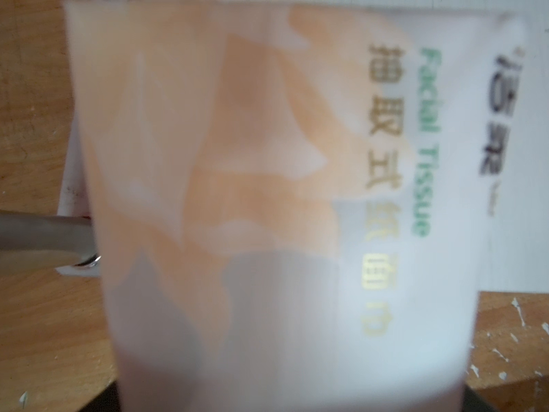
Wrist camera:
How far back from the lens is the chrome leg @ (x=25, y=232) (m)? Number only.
0.102
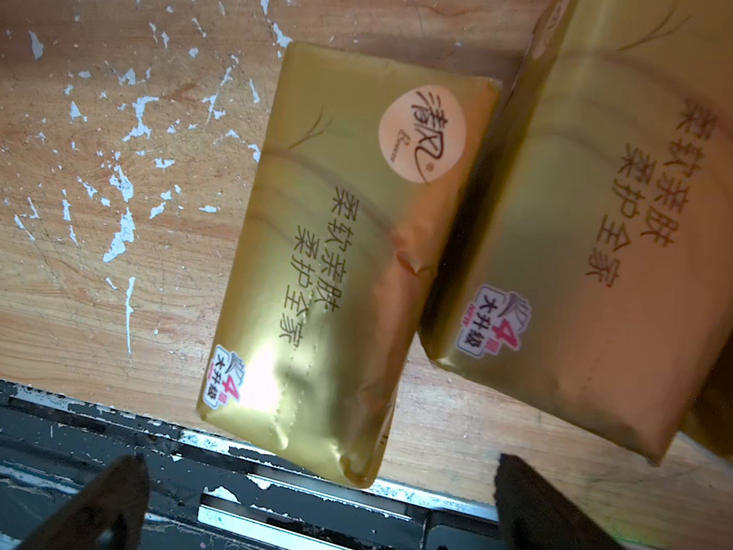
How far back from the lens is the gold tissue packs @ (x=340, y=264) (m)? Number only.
0.130
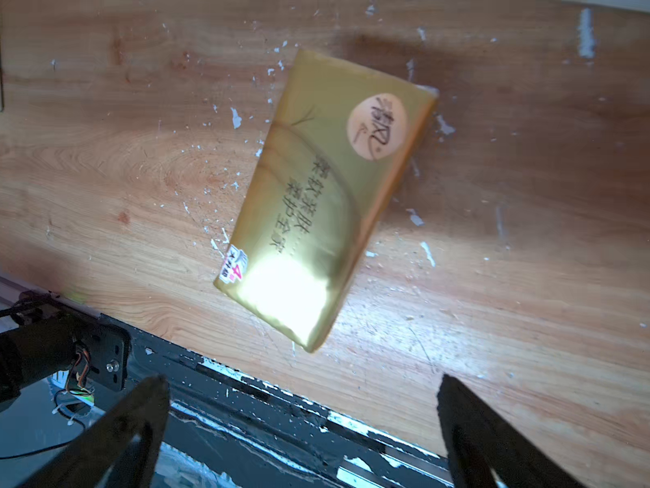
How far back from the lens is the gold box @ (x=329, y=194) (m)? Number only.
0.159
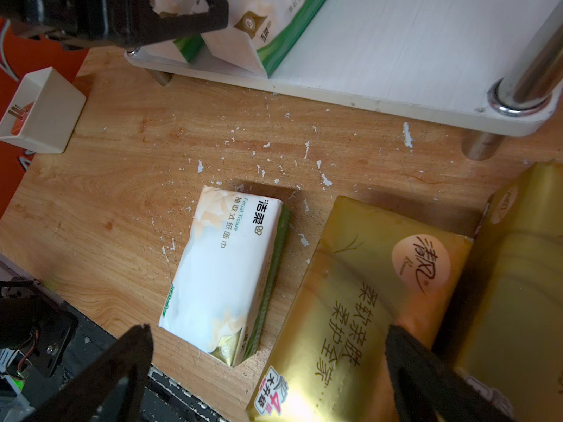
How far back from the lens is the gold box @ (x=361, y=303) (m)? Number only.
0.144
